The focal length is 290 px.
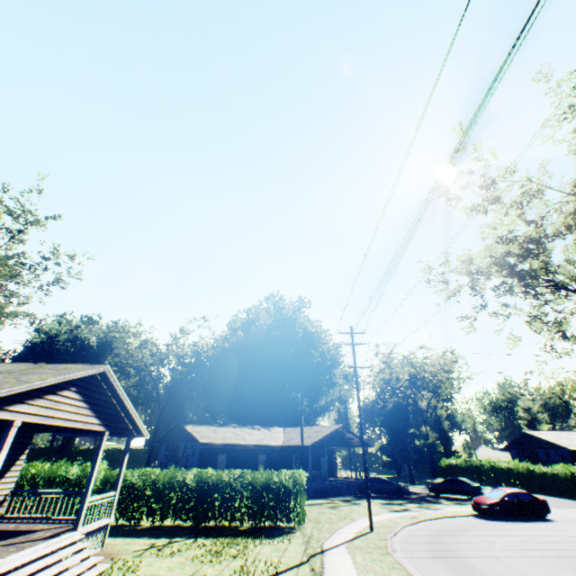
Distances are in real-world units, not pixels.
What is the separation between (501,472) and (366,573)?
138 ft

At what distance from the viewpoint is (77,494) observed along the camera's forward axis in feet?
53.9

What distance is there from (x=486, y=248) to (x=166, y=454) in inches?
1469

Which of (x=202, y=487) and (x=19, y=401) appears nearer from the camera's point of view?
(x=19, y=401)

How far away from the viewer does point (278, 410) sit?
4775cm

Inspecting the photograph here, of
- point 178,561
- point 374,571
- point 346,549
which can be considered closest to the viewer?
point 374,571

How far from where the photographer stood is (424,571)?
10734mm

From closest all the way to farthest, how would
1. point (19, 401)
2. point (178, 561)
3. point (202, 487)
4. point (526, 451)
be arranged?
1. point (19, 401)
2. point (178, 561)
3. point (202, 487)
4. point (526, 451)

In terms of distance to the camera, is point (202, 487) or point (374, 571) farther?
point (202, 487)

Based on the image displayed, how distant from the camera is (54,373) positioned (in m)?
9.52

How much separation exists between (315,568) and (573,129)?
805 inches

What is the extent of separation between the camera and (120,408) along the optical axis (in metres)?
13.6

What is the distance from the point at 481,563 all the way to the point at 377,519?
8117 mm

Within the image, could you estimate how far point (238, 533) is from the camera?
1526cm

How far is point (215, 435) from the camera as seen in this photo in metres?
30.0

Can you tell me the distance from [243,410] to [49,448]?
4446cm

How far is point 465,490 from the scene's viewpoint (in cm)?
2798

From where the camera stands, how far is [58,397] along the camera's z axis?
979 centimetres

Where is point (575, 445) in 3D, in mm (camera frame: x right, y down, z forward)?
(34384, 18887, 34438)

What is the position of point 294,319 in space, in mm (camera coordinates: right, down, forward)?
(1270, 6011, 54188)

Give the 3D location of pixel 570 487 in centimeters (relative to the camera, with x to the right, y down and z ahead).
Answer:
(3058, 2161, 3122)

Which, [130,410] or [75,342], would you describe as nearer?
[130,410]

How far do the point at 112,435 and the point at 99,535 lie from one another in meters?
4.20
